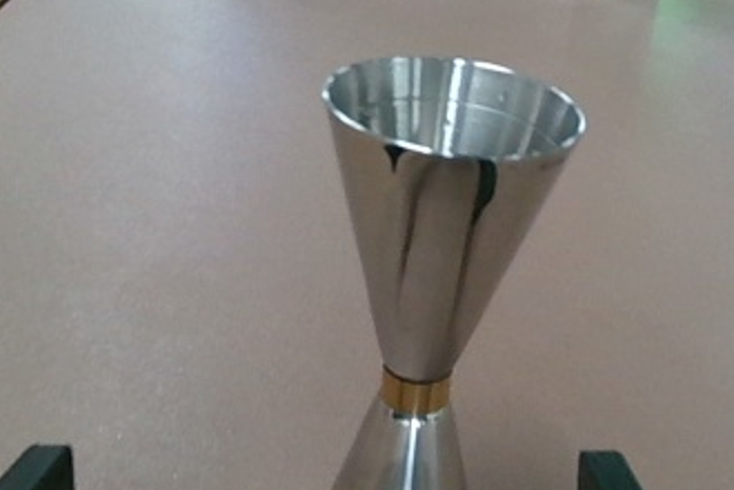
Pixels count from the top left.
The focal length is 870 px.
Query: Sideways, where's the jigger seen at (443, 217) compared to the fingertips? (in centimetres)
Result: Right 2.0 centimeters.
